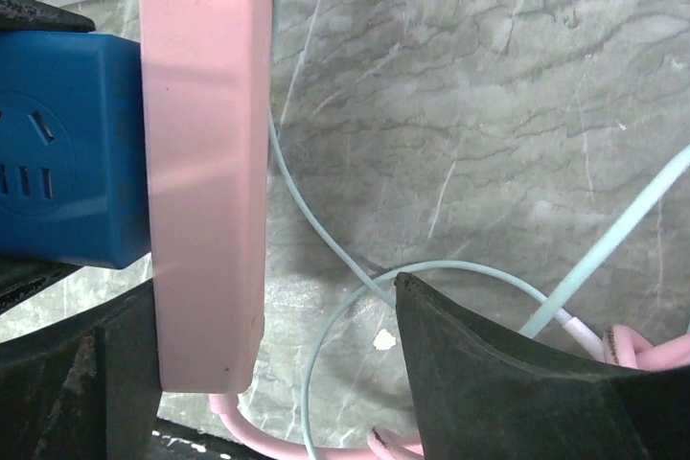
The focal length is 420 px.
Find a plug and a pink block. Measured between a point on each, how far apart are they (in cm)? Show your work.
Plug: pixel (18, 101), depth ≈ 9.9 cm
Pink block: pixel (205, 35), depth ≈ 8.9 cm
Difference in the image plane ≈ 4.9 cm
Depth difference = 9.9 − 8.9 = 1.0 cm
Total distance = √(difference in the image plane² + depth difference²) = √(4.9² + 1.0²) = 5.0 cm
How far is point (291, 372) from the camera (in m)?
0.203
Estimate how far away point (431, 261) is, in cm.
16.7
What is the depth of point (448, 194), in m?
0.161
